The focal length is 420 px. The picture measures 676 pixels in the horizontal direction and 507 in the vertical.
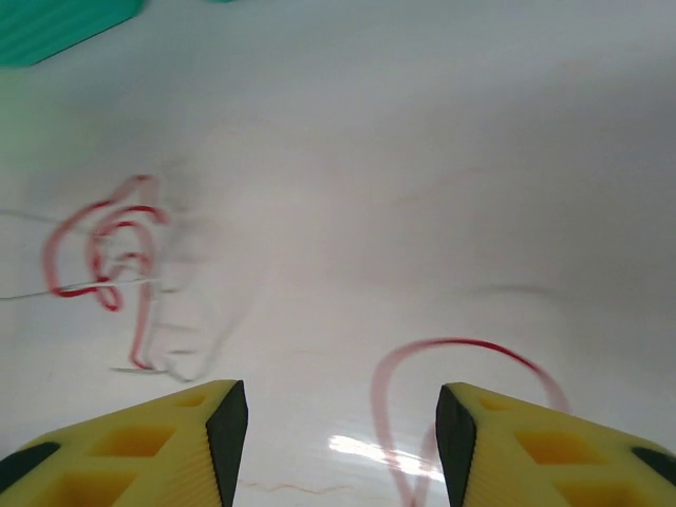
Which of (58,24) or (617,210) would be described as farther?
(58,24)

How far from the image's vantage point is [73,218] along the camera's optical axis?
32.8cm

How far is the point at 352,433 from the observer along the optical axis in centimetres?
18.9

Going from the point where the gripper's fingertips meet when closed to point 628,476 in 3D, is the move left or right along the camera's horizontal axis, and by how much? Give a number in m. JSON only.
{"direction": "right", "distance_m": 0.039}

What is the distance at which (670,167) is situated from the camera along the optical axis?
5.35 inches

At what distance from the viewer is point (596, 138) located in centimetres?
14.7

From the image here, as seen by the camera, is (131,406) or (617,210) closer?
(617,210)

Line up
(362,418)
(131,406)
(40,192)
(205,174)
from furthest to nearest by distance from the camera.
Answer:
(40,192) > (131,406) > (205,174) > (362,418)

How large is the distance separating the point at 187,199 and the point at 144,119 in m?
0.078

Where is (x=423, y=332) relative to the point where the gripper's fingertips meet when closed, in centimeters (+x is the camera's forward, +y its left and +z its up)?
(8.1, -3.5, 0.0)

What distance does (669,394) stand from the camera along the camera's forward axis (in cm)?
13.2

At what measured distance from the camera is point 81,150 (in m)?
0.328

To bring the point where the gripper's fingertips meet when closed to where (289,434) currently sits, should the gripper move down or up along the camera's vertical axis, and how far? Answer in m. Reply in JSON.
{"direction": "down", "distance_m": 0.057}

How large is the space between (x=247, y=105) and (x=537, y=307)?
0.184 m

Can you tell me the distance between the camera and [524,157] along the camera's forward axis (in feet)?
0.523

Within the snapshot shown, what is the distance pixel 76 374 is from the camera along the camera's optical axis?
0.311 meters

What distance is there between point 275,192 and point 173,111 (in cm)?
10.8

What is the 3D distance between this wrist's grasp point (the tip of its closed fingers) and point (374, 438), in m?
0.103

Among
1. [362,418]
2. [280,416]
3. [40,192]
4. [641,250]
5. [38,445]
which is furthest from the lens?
[40,192]

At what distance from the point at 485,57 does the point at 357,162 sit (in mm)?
69

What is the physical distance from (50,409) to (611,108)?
41.2cm

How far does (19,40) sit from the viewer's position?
0.313 meters

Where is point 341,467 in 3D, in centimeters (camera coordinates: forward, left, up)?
(19.1, -0.3, -9.9)

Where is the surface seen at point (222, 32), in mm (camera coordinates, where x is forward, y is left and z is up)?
(252, 70, 135)

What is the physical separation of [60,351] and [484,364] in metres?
0.322

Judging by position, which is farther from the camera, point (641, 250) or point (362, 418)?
point (362, 418)

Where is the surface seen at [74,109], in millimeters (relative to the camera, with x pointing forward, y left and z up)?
(338, 215, 119)
